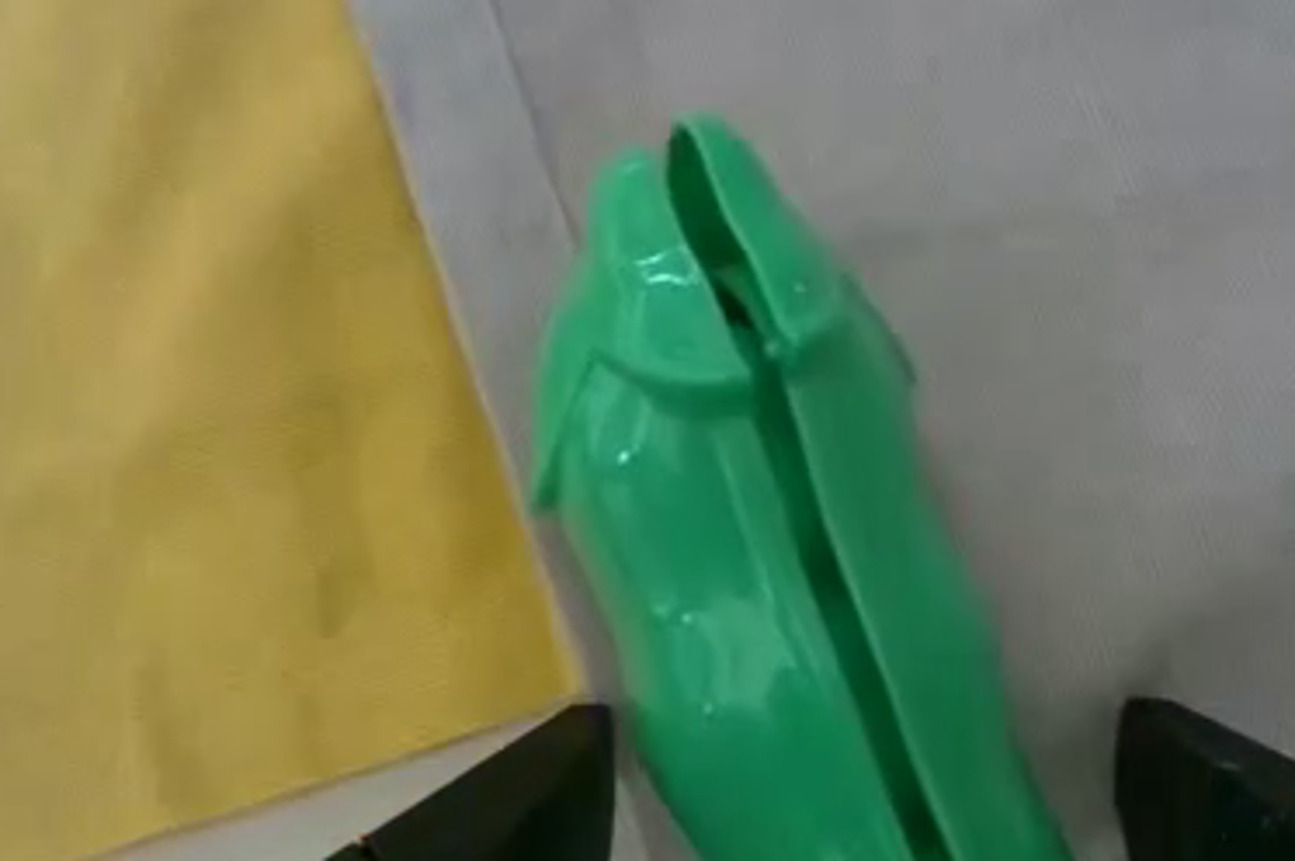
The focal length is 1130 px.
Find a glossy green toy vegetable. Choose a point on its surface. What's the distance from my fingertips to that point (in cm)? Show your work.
Where the fingertips would meet: at (840, 750), depth: about 11.0 cm
Glossy green toy vegetable: at (730, 456), depth: about 9.0 cm
Ahead = object depth - fingertip depth = 9.0 - 11.0 = -2.0 cm
Right of the fingertips: about -1.1 cm
Down from the fingertips: about -2.7 cm
Distance = sqrt(ahead^2 + right^2 + down^2) = sqrt((-2.0)^2 + (-1.1)^2 + (-2.7)^2) = 3.5 cm
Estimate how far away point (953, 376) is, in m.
0.113
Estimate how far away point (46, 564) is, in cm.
12.2
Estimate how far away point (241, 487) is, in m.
0.120
